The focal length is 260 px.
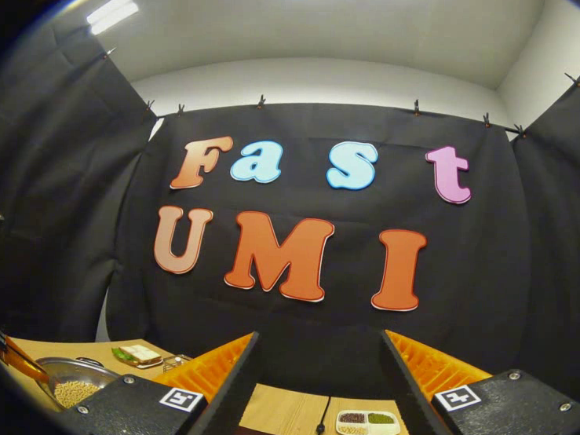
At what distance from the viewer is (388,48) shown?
5.756 feet

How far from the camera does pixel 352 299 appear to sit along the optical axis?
715 millimetres

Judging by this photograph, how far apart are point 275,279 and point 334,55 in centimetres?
249.6

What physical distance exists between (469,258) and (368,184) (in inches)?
17.70

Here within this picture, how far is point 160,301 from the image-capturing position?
0.880 metres

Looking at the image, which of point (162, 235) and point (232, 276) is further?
point (162, 235)

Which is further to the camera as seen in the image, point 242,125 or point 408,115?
point 242,125

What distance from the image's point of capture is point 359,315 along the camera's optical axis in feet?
2.276

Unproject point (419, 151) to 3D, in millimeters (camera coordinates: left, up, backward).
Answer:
(-486, 294, -844)

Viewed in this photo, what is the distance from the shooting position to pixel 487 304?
573mm

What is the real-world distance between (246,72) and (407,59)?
5.331 feet

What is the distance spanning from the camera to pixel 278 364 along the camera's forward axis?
70.5 centimetres

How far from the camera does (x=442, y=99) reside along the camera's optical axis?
5.632 ft

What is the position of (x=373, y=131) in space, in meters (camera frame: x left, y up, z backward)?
(-0.330, 0.400, -0.932)

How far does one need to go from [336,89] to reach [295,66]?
609 mm

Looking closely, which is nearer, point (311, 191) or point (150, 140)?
point (311, 191)

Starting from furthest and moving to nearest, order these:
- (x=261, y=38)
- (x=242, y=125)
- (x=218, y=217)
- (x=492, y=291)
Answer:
(x=261, y=38) → (x=242, y=125) → (x=218, y=217) → (x=492, y=291)

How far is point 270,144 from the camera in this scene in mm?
1012

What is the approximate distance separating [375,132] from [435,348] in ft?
3.047

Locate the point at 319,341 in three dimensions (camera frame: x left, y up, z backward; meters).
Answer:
(-0.080, -0.438, -0.701)

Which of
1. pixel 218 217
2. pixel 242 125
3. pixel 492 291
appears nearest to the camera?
pixel 492 291

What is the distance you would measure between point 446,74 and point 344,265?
254.0cm

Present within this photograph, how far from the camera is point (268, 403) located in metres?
0.531
